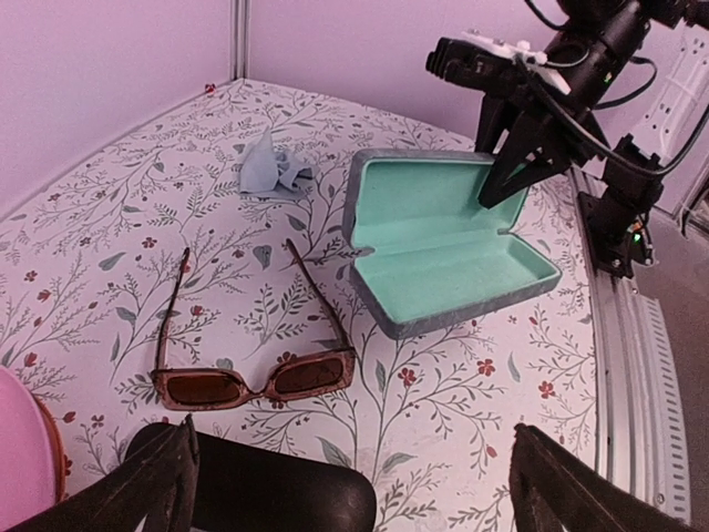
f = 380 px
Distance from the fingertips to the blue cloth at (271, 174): 39.6 cm.
